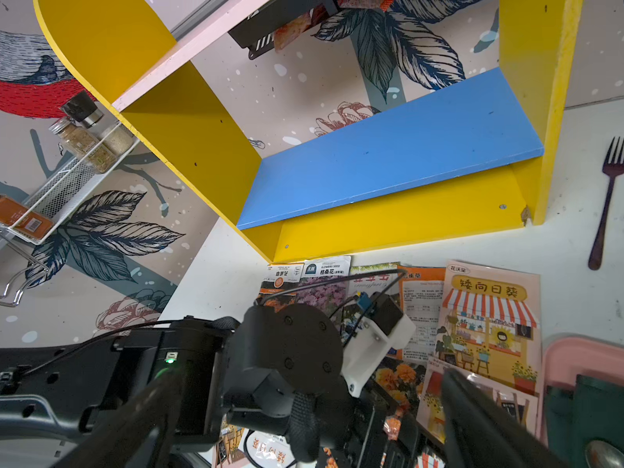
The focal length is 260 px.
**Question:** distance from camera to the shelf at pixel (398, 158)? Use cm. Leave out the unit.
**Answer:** 41.5

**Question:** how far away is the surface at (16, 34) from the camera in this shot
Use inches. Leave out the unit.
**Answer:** 21.4

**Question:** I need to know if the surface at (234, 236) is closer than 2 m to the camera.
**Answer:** yep

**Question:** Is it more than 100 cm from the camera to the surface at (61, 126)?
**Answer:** nope

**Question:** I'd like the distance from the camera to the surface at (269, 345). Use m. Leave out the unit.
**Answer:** 0.169

